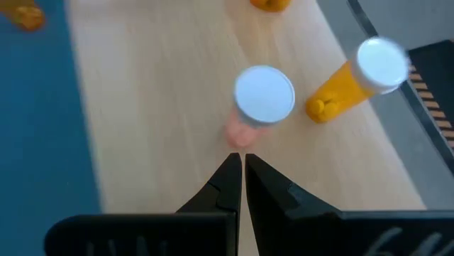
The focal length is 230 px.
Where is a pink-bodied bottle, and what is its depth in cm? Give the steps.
Location: (264, 93)
Endpoints: (234, 103), (288, 114)
Size in the image = √((288 − 234)² + (114 − 103)²) = 55 px
True size ≈ 2.2 cm
Distance from the camera = focal length × true size / size in the image = 230 × 2.2 / 55 = 9.2 cm
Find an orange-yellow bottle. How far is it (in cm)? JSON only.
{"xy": [372, 74], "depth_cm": 10.8}
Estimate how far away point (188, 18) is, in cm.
18.0
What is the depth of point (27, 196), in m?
0.259
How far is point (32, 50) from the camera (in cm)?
31.3
